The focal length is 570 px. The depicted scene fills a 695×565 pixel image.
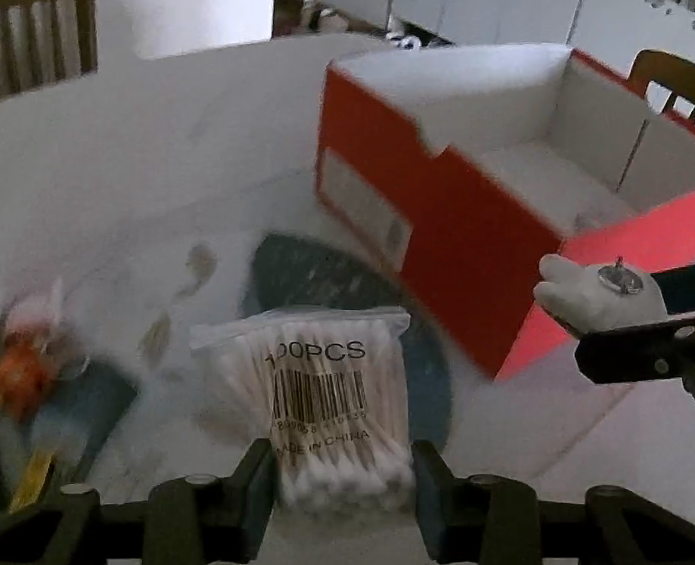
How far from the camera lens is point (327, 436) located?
15.1 centimetres

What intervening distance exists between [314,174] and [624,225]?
25.8cm

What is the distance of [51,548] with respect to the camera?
6.9 centimetres

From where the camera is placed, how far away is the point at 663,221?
298 mm

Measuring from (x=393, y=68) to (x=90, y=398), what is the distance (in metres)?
0.30

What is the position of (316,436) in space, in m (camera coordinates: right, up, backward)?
(-0.009, -0.042, -0.152)

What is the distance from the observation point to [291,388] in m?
0.17

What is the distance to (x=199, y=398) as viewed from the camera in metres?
0.29

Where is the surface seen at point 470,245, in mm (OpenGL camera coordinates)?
(66, 20, -301)

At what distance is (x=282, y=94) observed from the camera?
1.822 ft

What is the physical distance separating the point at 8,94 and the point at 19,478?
1112 mm

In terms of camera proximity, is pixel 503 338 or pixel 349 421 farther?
pixel 503 338

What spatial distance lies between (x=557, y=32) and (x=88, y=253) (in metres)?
2.12

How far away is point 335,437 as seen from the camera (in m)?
0.15

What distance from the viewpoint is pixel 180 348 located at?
311 mm

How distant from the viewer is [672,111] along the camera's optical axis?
0.42 meters

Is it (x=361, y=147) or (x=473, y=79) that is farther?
(x=473, y=79)

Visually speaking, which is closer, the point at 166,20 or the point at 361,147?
the point at 361,147

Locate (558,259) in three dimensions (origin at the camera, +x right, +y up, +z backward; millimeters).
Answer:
(80, 9, -206)

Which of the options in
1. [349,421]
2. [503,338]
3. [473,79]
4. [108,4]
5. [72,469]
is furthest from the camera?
[108,4]

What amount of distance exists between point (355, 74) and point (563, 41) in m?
1.96

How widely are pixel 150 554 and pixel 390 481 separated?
0.08 metres

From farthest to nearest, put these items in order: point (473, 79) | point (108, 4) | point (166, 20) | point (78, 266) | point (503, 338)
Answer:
point (166, 20) > point (108, 4) > point (473, 79) > point (78, 266) > point (503, 338)
